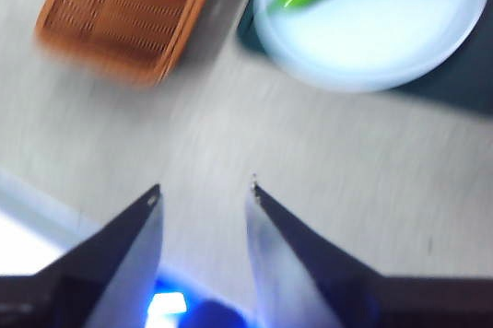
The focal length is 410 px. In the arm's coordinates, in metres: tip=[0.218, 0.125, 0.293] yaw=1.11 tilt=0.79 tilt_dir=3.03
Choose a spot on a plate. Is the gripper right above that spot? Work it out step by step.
Plate: pixel (377, 33)
Where the gripper would land: (307, 254)
Gap right in the picture ≈ 0.082 m
Gap up in the picture ≈ 0.198 m
Picture right, in the arm's axes = (cos(yaw), sin(yaw)) = (cos(1.11), sin(1.11)) = (0.445, 0.896)
Picture up, in the arm's axes = (-sin(yaw), cos(yaw)) = (-0.896, 0.445)
Move = gap right · picture right + gap up · picture up = 0.082 · (0.445, 0.896) + 0.198 · (-0.896, 0.445) = (-0.141, 0.162) m
New position = tip + move = (0.218, 0.125) + (-0.141, 0.162) = (0.077, 0.287) m
Length of the move = √((-0.141)² + 0.162²) = 0.215 m
Lined up (within 0.02 m)? 0.215 ≥ 0.02, so no
